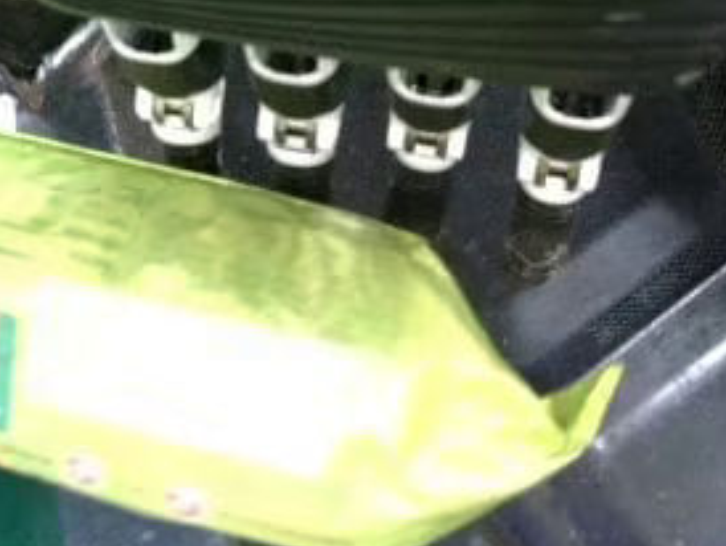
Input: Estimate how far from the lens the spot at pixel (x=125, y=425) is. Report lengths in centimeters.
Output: 13.3
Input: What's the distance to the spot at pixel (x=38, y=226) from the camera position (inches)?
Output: 5.3
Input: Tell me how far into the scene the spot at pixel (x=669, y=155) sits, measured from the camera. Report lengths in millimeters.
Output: 413
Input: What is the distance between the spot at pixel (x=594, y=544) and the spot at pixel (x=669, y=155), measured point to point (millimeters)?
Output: 181
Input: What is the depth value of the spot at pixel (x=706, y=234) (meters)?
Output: 0.450
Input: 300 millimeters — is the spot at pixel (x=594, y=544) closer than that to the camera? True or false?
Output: False
